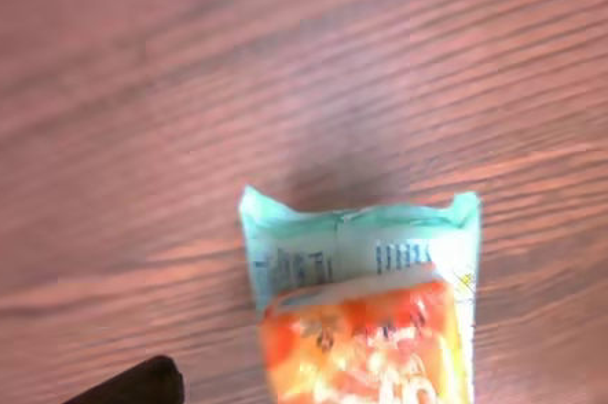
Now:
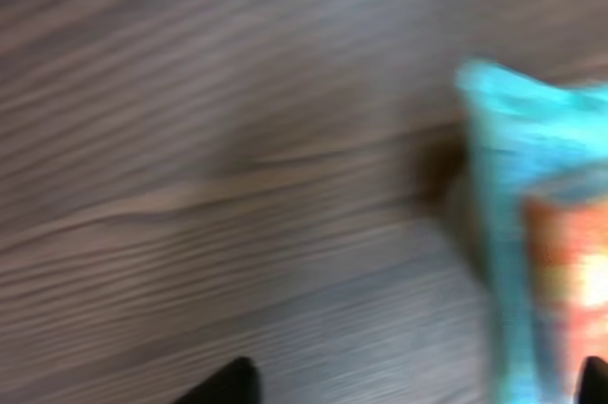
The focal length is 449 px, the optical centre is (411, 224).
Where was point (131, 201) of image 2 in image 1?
[17, 296]
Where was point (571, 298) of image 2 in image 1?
[288, 398]
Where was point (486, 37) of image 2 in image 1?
[350, 158]
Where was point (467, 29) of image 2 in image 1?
[332, 152]
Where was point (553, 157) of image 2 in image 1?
[306, 269]
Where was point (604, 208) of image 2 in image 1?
[309, 316]
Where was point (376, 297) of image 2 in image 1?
[249, 395]
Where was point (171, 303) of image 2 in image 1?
[44, 395]
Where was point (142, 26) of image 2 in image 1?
[46, 147]
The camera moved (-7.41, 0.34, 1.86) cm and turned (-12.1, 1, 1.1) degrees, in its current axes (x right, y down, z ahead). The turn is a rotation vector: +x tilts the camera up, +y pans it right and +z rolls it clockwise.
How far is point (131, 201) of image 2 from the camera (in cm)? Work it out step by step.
Same point in image 1: (17, 296)
Lens distortion: small
Without the rotation = (17, 296) rotated by (12.1, -1, -1.1) degrees = (9, 209)
Disparity in x = 9 - 131 = -122 px
Pixels from centre = 9 - 411 = -402 px
Depth = (focal length · move right - pixels from centre · move ahead) / disparity = (449 · (-7.41) - (-402) · 1.86) / (-122) = (-3327.09 - (-747.72)) / (-122) = -2579.37 / (-122) = 21.1 cm
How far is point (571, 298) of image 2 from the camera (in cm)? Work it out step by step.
Same point in image 1: (288, 398)
Lens distortion: small
Without the rotation = (288, 398) rotated by (12.1, -1, -1.1) degrees = (289, 299)
Disparity in x = 289 - 571 = -282 px
Pixels from centre = 289 - 411 = -122 px
Depth = (focal length · move right - pixels from centre · move ahead) / disparity = (449 · (-7.41) - (-122) · 1.86) / (-282) = (-3327.09 - (-226.92)) / (-282) = -3100.17 / (-282) = 11.0 cm
